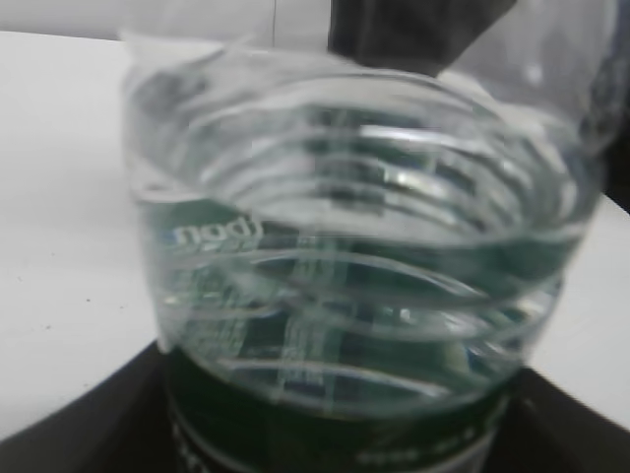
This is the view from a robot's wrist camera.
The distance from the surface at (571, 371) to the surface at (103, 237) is 0.165 metres.
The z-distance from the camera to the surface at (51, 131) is 0.220 metres.
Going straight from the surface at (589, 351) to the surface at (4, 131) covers 0.249 metres.
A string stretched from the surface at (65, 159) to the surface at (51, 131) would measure 0.025 metres.
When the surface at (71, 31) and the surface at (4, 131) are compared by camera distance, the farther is the surface at (71, 31).
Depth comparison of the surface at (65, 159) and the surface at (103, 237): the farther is the surface at (65, 159).
